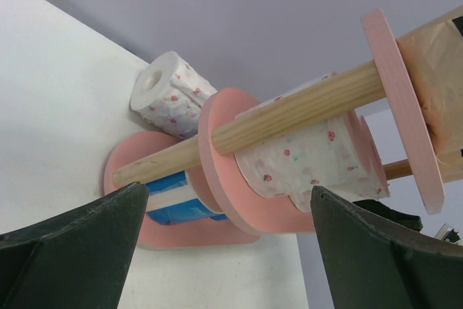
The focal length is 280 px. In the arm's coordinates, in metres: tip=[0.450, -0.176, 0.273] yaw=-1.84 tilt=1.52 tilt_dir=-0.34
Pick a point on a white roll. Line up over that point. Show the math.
White roll: at (173, 90)
Going straight down, the gripper lands at: (17, 257)
Offset right in the image: about 0.070 m
Offset up in the image: about 0.240 m
Image right, in the arm's axes = (cos(yaw), sin(yaw)) = (cos(-1.84), sin(-1.84)) = (-0.266, -0.964)
Image up, in the arm's axes = (-sin(yaw), cos(yaw)) = (0.964, -0.266)
Move = offset right * image right + offset up * image up = 0.070 * (-0.266, -0.964) + 0.240 * (0.964, -0.266) = (0.213, -0.131) m
Goal = tip + move = (0.450, -0.176) + (0.213, -0.131) = (0.663, -0.307) m
Distance to move = sqrt(0.213^2 + (-0.131)^2) = 0.250 m
Lined up before the move (within 0.02 m)? 0.250 >= 0.02, so no
